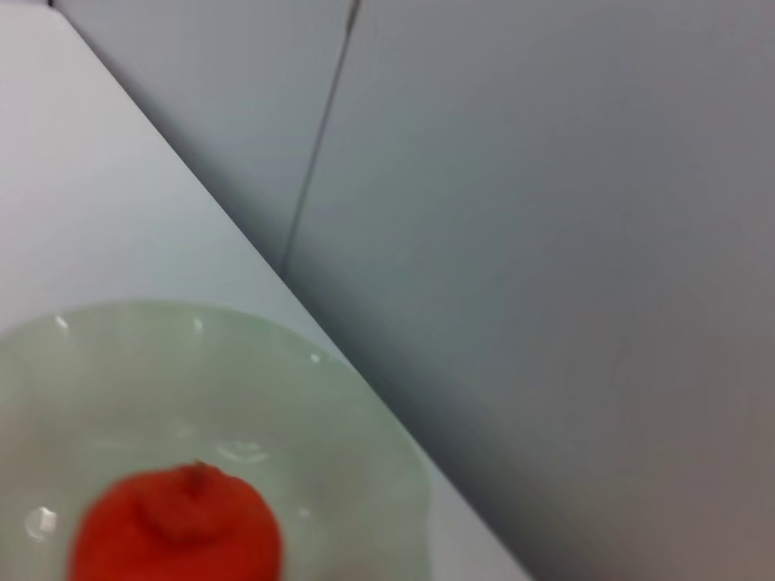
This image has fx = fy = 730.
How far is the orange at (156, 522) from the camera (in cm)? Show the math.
Real span ≈ 7.6 cm
Opposite edges: (81, 522), (276, 522)
Span in the image = 276 - 81 = 195 px
Depth = focal length * real span / span in the image = 730 * 7.6 / 195 = 28.5 cm
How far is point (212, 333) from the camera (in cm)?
38.0
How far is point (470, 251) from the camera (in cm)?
41.6
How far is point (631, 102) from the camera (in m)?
0.327
